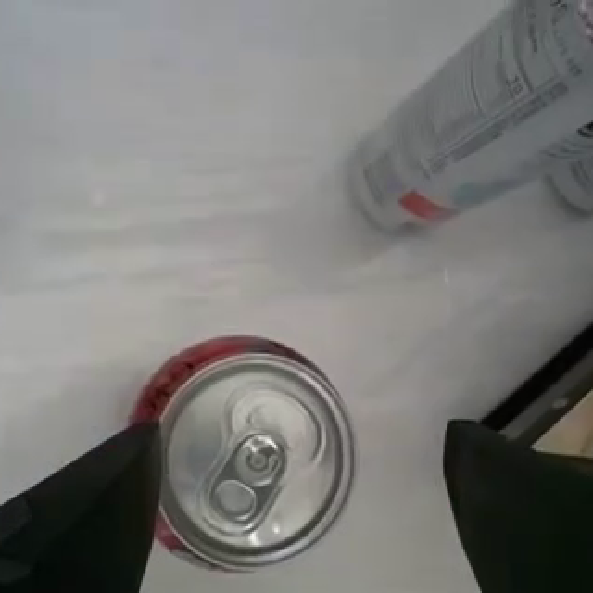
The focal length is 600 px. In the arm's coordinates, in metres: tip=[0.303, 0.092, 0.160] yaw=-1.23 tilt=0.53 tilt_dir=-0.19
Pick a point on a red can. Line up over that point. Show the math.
Red can: at (249, 466)
Going straight down, the gripper lands at: (240, 433)
Error right in the image: about 0.002 m
Error up in the image: about -0.008 m
Image right, in the arm's axes = (cos(yaw), sin(yaw)) = (cos(-1.23), sin(-1.23)) = (0.334, -0.942)
Image up, in the arm's axes = (-sin(yaw), cos(yaw)) = (0.942, 0.334)
Move = error right * image right + error up * image up = 0.002 * (0.334, -0.942) + (-0.008) * (0.942, 0.334) = (-0.007, -0.005) m
Target = tip + move = (0.303, 0.092) + (-0.007, -0.005) = (0.296, 0.087) m
Distance to move = sqrt((-0.007)^2 + (-0.005)^2) = 0.009 m
Lined up to begin with (within 0.02 m)? 0.009 < 0.02, so yes
